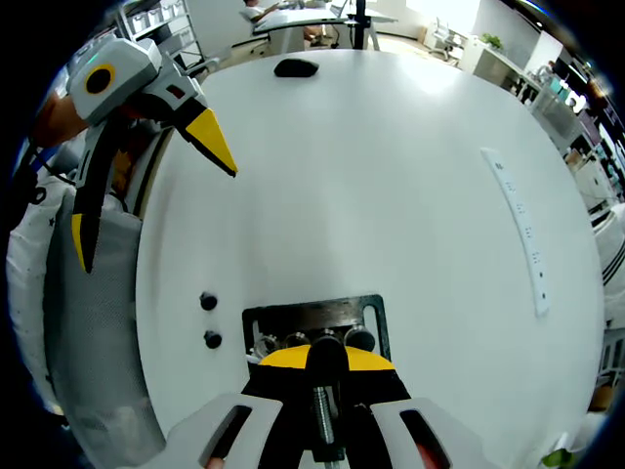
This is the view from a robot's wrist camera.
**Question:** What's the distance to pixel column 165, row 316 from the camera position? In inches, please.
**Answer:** around 7.5in

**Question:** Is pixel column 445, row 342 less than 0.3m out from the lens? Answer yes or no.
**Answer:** yes

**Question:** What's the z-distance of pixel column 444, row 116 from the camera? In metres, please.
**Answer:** around 0.278m

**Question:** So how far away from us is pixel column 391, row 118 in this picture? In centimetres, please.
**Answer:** around 26.9cm

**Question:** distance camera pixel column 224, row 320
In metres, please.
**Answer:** around 0.189m

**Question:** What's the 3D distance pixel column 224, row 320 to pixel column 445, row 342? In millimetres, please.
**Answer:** around 234mm

